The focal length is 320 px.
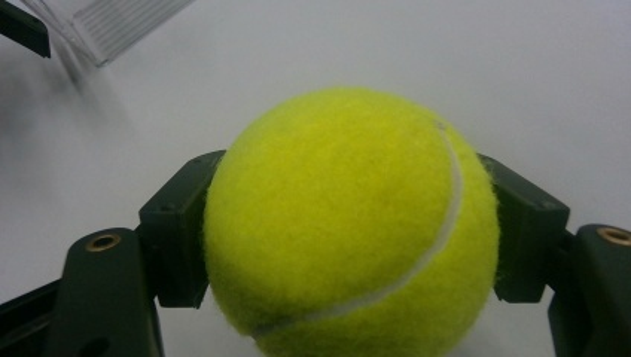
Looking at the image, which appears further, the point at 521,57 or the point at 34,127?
the point at 34,127

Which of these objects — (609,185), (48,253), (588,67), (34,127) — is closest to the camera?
(609,185)

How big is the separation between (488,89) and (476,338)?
0.131 metres

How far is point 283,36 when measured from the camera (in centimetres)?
24.1

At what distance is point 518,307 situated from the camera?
0.137m

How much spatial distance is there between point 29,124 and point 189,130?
15.9 cm

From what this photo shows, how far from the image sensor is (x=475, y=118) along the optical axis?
7.03 inches

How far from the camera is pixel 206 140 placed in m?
0.215

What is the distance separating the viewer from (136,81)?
0.848ft

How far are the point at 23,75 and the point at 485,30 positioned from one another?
0.392 metres

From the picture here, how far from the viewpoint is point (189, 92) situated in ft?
0.781

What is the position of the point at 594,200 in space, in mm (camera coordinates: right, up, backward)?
(129, -10, -148)

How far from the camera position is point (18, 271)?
0.205 metres

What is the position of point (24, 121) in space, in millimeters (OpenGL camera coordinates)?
(-244, 48, -270)

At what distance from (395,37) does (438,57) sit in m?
0.033

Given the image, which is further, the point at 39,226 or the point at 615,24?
the point at 39,226

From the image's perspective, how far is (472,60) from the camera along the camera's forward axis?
0.639 ft
